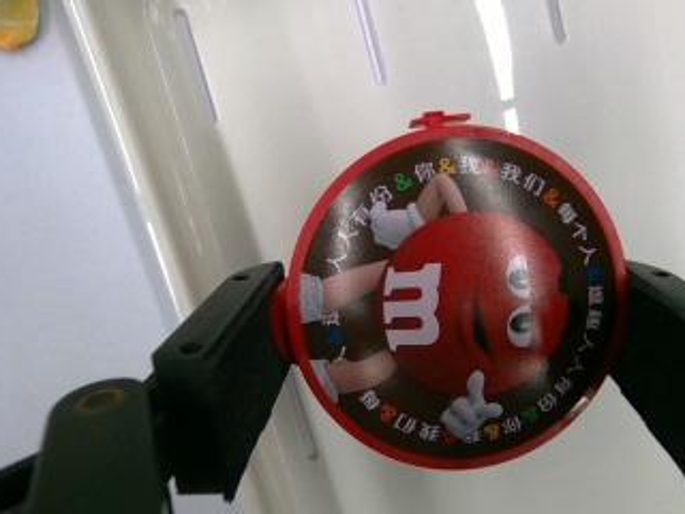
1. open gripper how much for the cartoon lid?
2.2 in.
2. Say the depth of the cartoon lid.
2.9 in.
